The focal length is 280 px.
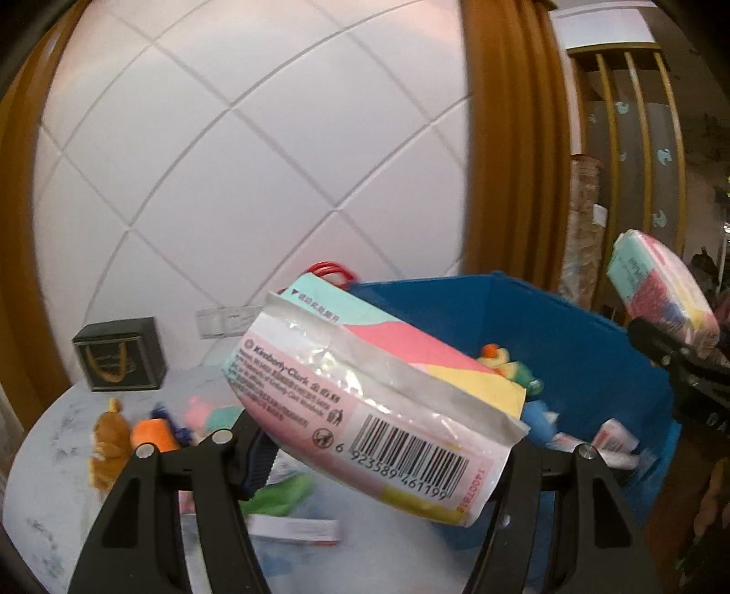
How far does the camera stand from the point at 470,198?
81.9cm

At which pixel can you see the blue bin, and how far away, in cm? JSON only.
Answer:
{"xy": [570, 334], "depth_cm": 44.9}

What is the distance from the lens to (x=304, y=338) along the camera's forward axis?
0.07 meters

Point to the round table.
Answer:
(50,480)

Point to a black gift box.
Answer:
(119,354)

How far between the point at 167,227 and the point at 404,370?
767mm

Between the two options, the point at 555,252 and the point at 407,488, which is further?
the point at 555,252

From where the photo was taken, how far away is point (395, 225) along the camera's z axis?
804 mm

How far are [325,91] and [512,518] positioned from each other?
2.789 feet

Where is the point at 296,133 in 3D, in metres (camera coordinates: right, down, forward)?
(-0.173, -0.455, 0.618)

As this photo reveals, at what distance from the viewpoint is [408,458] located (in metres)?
0.06

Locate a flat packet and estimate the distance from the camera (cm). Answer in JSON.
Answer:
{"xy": [292, 530], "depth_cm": 31.0}

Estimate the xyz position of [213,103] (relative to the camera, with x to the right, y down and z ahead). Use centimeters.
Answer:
(-38.7, -53.1, 50.5)

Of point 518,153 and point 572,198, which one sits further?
point 572,198

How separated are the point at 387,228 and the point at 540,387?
0.59 meters

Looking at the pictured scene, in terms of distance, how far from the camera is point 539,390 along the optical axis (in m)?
0.49

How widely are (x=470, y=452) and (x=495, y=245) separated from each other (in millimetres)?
890

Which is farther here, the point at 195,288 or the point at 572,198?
the point at 572,198

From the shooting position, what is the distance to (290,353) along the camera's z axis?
0.07 meters

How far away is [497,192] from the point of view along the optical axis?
0.76 m

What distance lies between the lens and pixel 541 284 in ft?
3.00
